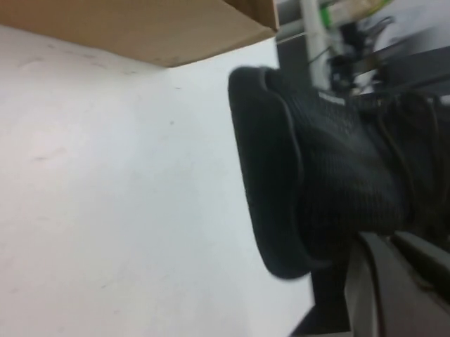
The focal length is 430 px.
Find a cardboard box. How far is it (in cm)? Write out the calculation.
Location: (176, 31)
Endpoints: (39, 33), (274, 33)
Size in pixels = 274 - 39 = 235 px
Actual size ≈ 20.1 cm
Distance = focal length × actual size / size in pixels = 430 × 20.1 / 235 = 36.8 cm
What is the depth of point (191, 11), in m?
0.309
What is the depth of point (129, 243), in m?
0.366
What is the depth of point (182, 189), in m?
0.455
